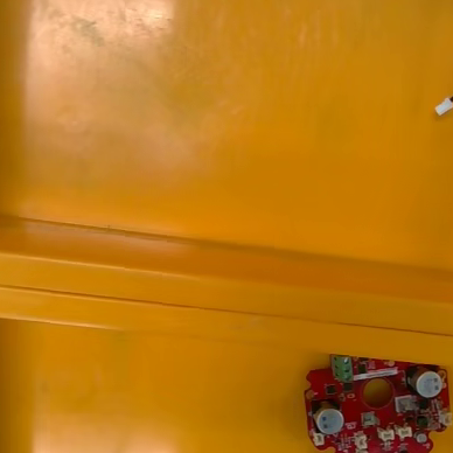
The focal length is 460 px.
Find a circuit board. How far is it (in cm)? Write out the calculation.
Position in the image: (367, 416)
Edge pixels: (306, 410), (450, 423)
Span in the image = √((450 - 306)² + (423 - 410)²) = 145 px
True span ≈ 9.0 cm
Distance from the camera = focal length × true span / span in the image = 460 × 9.0 / 145 = 28.6 cm
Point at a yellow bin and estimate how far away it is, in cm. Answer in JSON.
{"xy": [171, 193], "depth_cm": 25.5}
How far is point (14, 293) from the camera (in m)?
0.201
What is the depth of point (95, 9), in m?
0.229
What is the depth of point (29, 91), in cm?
23.8
